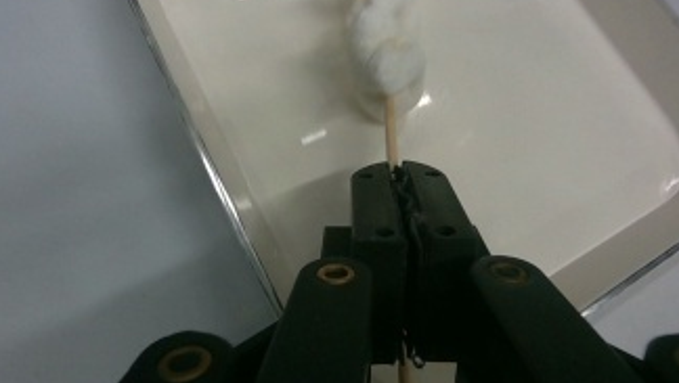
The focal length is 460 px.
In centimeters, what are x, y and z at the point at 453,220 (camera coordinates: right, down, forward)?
(2.0, 0.5, 8.0)

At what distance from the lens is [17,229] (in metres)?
0.104

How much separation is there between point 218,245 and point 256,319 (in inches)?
0.77

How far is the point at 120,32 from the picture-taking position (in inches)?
4.92

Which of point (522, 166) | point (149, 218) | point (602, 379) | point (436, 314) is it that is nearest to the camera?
point (602, 379)

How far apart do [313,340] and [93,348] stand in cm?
6.4

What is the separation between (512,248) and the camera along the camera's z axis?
12.2cm

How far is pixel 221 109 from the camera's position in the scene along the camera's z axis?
0.396 ft

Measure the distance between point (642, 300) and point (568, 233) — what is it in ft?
0.093

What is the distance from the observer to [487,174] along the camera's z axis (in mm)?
128

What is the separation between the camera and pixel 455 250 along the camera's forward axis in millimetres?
76

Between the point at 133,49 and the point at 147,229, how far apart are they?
5.1 centimetres

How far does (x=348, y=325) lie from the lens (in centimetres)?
6.2

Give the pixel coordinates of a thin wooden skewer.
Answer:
(390,132)

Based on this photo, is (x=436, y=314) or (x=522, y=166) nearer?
(x=436, y=314)

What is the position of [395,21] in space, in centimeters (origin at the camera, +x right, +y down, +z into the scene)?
(1.3, -3.8, 10.1)

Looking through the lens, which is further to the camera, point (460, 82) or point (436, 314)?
point (460, 82)

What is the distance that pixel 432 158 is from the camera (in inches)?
5.02
